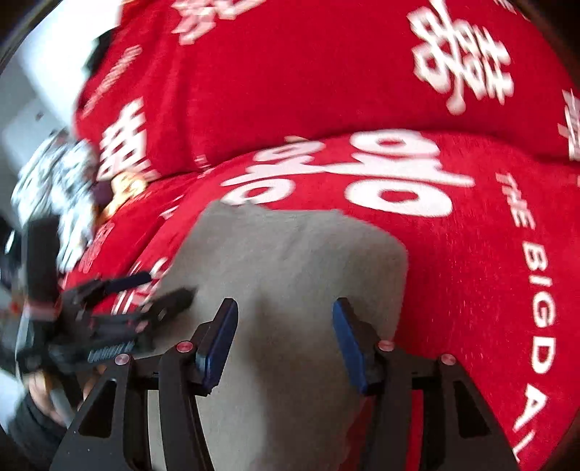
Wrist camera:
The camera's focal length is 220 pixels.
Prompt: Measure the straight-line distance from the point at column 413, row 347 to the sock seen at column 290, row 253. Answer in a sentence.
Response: The real-world distance between the point at column 413, row 347 and the sock seen at column 290, row 253 is approximately 4.6 inches.

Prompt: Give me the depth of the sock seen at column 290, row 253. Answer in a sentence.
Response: The sock seen at column 290, row 253 is at a depth of 6.5 inches.

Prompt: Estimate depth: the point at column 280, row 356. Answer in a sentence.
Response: From the lens, the point at column 280, row 356 is about 4.7 inches away.

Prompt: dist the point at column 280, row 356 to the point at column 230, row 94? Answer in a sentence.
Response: The point at column 230, row 94 lies at a distance from the point at column 280, row 356 of about 16.6 inches.

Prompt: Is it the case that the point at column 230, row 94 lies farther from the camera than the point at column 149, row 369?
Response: Yes

